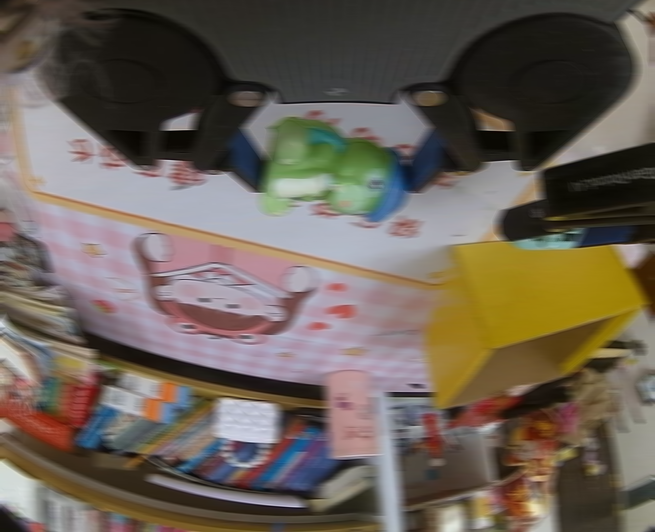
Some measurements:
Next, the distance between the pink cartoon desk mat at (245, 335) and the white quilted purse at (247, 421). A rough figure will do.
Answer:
About 22 cm.
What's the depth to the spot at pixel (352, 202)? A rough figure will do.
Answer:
About 12 cm.
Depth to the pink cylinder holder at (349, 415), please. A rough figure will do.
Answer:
About 47 cm.
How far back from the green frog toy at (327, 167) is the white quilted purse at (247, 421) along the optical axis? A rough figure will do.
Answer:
About 38 cm.
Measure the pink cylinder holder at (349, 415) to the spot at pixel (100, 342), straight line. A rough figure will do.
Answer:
About 50 cm.
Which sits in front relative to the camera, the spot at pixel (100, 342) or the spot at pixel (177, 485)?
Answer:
The spot at pixel (177, 485).
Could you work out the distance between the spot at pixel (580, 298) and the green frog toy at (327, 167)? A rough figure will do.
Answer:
About 28 cm.
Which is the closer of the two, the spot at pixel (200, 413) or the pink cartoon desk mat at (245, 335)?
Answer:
The pink cartoon desk mat at (245, 335).
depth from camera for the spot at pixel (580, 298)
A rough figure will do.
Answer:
About 23 cm.
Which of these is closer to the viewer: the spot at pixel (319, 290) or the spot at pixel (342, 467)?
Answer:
The spot at pixel (319, 290).
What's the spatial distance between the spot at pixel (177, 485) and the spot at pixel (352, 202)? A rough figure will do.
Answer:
About 61 cm.
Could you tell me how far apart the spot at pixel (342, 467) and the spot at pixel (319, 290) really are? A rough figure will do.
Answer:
About 49 cm.
